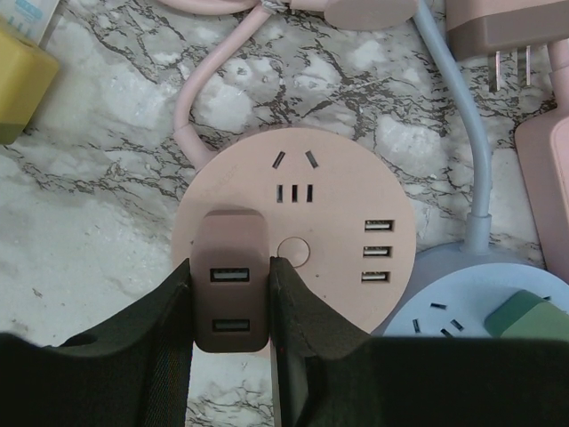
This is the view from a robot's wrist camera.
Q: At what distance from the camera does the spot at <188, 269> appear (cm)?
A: Roughly 12.4cm
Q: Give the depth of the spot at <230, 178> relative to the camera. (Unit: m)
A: Roughly 0.158m
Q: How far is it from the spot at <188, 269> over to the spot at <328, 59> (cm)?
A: Roughly 11.3cm
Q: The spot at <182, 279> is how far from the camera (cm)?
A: Roughly 11.4cm
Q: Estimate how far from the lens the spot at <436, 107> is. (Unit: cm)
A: Roughly 18.5cm
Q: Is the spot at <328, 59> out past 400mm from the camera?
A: No
